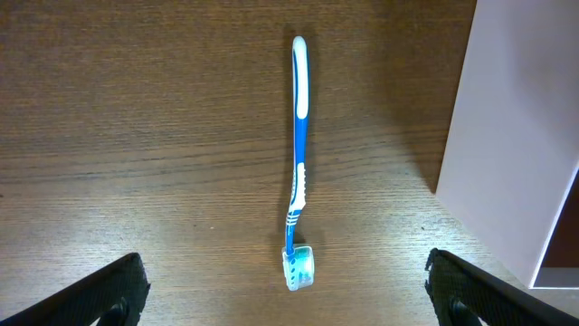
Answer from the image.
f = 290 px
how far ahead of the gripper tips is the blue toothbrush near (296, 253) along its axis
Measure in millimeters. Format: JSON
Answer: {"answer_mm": 107}
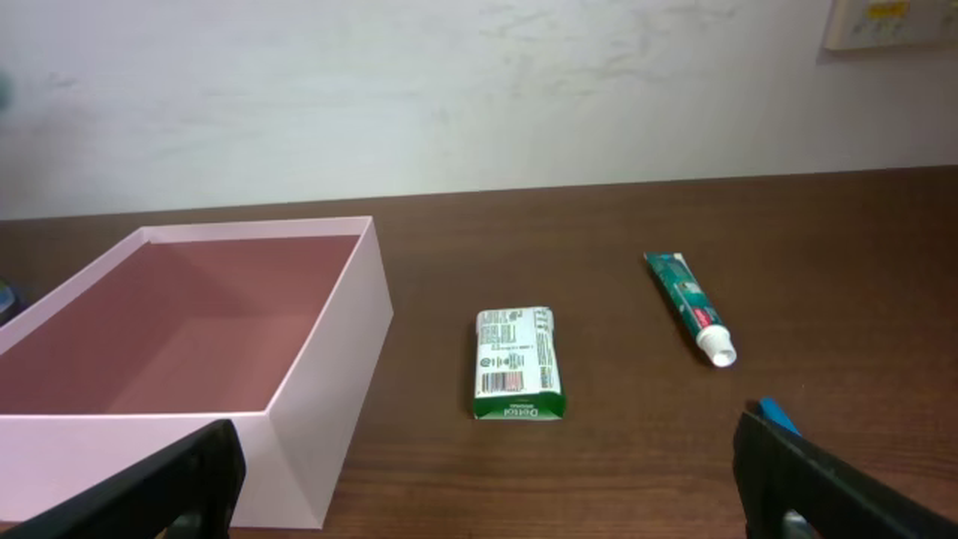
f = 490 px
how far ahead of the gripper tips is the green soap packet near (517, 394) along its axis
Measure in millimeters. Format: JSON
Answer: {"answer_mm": 161}
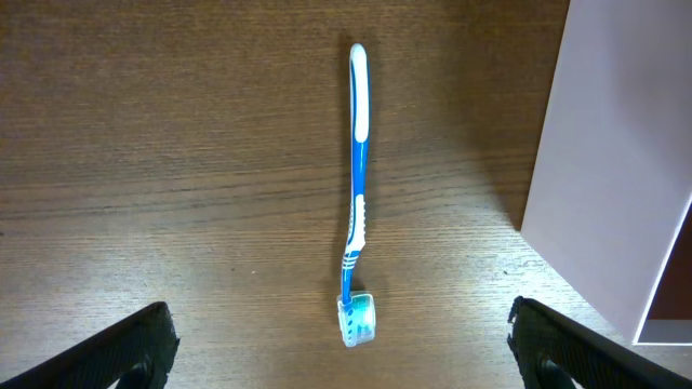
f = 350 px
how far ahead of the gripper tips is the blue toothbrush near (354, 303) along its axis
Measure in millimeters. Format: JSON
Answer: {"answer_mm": 107}
